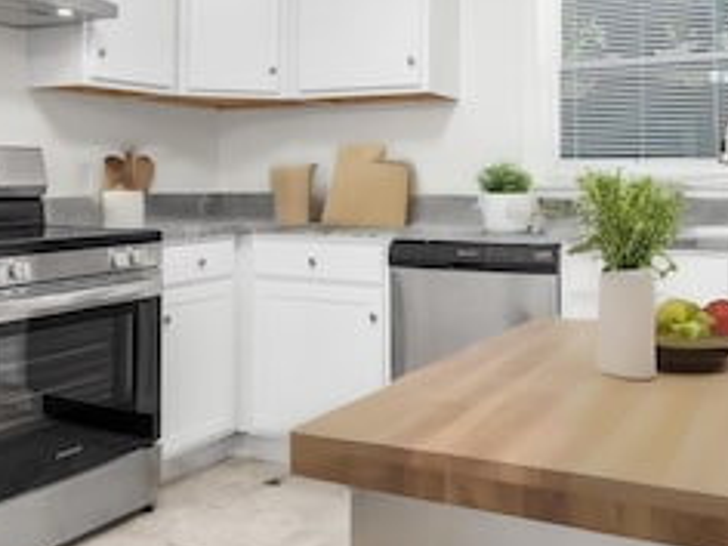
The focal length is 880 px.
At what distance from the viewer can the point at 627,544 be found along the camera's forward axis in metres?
1.01

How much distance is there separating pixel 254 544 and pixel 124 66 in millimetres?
1916

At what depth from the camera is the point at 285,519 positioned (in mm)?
3191

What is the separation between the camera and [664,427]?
1.10m

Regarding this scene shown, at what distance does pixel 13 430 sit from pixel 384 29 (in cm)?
214

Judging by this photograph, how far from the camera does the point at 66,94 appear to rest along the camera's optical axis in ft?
12.3

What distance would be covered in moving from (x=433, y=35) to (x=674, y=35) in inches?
39.2

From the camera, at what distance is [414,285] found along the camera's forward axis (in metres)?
3.38

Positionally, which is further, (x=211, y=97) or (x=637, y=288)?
(x=211, y=97)

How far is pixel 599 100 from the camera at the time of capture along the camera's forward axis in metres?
3.67

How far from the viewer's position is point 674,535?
0.88 m

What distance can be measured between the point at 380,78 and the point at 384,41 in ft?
0.52

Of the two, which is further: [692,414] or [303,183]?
[303,183]

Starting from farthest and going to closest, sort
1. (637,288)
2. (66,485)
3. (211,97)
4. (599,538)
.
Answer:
(211,97)
(66,485)
(637,288)
(599,538)

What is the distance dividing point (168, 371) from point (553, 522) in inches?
104

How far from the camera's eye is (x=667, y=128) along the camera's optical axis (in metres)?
3.52

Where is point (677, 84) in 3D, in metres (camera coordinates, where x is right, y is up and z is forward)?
(1.29, 0.78, 3.49)

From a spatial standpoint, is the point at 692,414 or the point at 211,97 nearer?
the point at 692,414

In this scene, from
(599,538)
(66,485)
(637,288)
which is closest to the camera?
(599,538)

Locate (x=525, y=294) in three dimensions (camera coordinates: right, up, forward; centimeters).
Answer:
(59, -7, 316)

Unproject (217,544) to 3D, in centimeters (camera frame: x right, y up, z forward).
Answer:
(-47, -88, 298)

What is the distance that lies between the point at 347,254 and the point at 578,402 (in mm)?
2351

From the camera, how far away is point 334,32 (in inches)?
151
